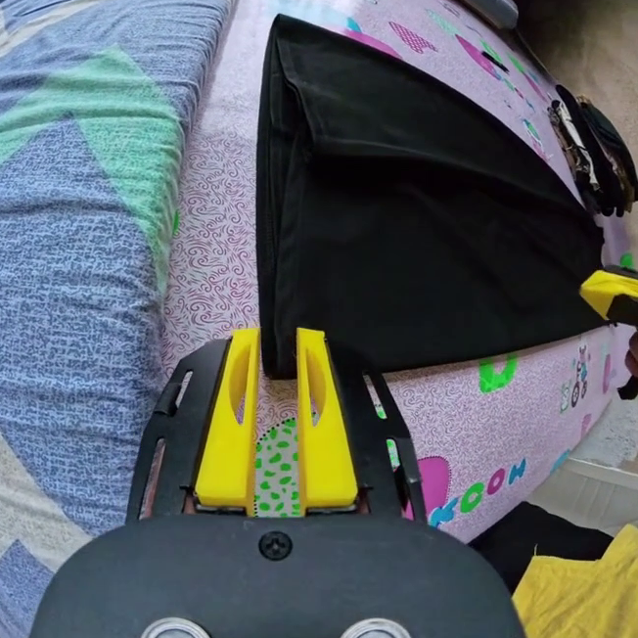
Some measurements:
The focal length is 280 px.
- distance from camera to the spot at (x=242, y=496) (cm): 5.7
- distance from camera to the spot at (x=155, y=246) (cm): 12.9
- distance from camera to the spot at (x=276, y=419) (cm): 19.6
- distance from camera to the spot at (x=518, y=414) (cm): 32.7
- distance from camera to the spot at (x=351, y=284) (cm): 23.0
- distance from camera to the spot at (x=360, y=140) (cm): 23.2
